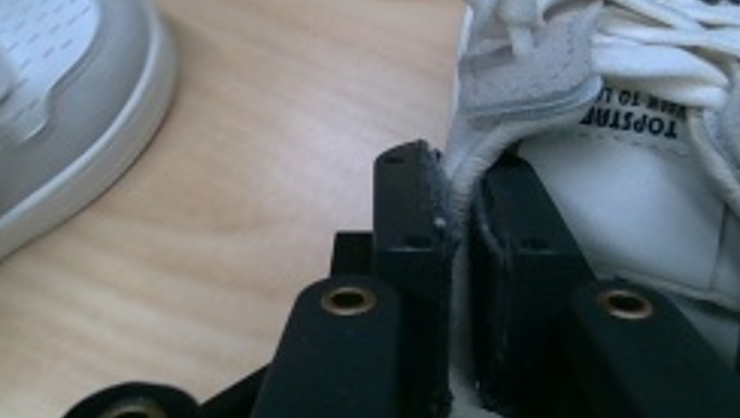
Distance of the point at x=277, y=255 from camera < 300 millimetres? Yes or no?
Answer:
yes
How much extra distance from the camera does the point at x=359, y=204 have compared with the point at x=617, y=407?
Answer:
approx. 140 millimetres
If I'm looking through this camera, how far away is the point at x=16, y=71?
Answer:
approx. 175 millimetres
